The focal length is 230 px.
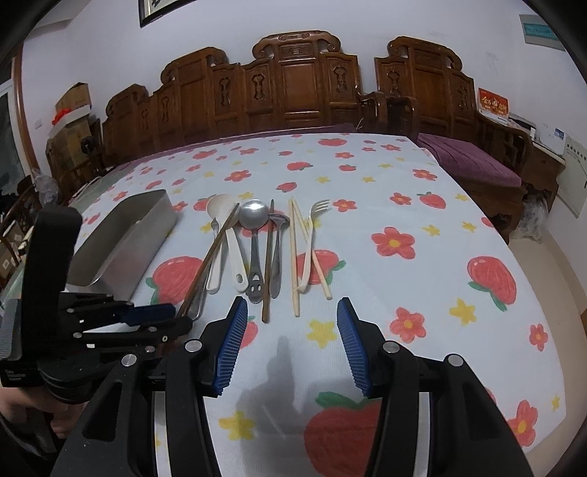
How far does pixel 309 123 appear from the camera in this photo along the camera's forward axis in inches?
45.70

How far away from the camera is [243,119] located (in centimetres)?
119.5

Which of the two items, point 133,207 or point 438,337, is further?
point 133,207

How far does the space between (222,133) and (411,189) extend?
1272 millimetres

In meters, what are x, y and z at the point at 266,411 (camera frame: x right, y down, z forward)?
(-0.019, 0.120, 0.133)

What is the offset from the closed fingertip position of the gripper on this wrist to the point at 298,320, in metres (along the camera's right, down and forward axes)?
(0.004, 0.028, 0.062)

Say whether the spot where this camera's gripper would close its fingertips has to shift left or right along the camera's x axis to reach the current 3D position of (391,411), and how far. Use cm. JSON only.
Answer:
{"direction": "right", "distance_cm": 2.7}

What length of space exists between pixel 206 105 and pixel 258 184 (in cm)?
121.9

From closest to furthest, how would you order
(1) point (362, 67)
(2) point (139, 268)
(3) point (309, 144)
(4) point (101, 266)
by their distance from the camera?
(2) point (139, 268) → (4) point (101, 266) → (3) point (309, 144) → (1) point (362, 67)

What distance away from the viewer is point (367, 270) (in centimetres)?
22.5

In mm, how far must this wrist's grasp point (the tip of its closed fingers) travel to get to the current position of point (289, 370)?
65

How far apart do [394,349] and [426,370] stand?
0.055 ft

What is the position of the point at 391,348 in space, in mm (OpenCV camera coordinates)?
(39, 40, 77)

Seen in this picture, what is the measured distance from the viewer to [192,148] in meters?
1.159

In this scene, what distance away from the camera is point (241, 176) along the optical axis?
43.7 centimetres

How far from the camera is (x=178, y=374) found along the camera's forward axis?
58mm

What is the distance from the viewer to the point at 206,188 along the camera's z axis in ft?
1.375

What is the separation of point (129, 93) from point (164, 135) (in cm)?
59.4

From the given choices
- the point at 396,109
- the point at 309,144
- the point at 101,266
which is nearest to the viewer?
the point at 101,266

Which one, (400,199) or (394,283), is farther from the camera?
(400,199)

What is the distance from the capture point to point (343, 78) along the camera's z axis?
1003 millimetres

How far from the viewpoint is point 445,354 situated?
0.143 m

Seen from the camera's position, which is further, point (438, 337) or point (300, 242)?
point (300, 242)

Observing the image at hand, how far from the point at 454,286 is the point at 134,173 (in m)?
0.933

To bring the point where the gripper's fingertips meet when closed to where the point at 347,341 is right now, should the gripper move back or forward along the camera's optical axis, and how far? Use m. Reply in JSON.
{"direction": "back", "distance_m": 0.029}

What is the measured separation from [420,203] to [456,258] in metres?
0.122

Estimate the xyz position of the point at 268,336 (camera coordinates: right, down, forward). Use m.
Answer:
(-0.020, 0.076, 0.182)
